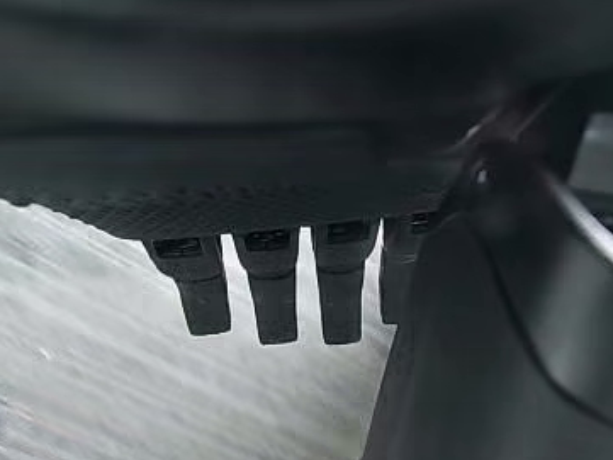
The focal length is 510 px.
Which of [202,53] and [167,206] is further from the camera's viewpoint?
[167,206]

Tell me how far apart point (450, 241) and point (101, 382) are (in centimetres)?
62.7

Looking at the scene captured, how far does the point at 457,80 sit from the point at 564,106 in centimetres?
1.3

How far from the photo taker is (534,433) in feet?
0.208

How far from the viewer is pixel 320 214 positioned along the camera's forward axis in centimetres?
8.7

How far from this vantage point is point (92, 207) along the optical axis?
0.082 metres

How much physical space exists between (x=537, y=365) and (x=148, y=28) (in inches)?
2.29

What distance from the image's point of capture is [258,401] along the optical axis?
687mm

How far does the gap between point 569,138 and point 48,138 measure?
0.064 metres

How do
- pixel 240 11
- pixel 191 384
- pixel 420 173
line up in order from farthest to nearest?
pixel 191 384
pixel 420 173
pixel 240 11

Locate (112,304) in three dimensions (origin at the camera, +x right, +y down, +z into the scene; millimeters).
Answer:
(-231, 90, 629)

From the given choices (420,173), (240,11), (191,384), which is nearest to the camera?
(240,11)

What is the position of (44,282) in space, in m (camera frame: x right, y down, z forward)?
(-0.297, 0.060, 0.602)

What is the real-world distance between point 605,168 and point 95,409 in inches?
25.68

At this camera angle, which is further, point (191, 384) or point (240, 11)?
point (191, 384)

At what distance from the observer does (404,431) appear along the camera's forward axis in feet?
0.261

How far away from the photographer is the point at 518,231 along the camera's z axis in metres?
0.063

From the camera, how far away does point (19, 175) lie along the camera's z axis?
7.2cm

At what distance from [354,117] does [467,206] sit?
0.019 m

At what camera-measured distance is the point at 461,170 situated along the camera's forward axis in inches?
2.80

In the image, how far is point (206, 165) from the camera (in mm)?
71

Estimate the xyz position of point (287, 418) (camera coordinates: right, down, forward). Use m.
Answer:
(-0.025, 0.257, 0.703)

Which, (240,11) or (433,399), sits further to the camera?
(433,399)
